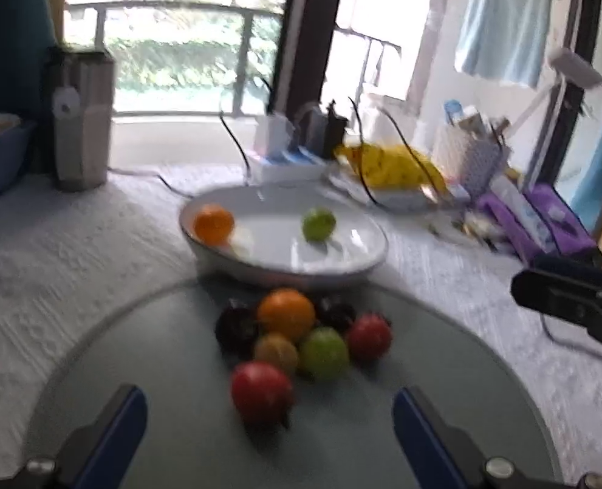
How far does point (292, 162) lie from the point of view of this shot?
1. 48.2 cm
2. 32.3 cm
1
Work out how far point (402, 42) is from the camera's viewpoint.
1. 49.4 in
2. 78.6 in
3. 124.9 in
2
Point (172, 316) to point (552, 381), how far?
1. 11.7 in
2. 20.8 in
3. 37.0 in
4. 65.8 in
1
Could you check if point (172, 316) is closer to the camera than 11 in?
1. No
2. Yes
2
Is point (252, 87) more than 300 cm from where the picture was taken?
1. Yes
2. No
2
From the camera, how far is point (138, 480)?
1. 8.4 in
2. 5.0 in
2
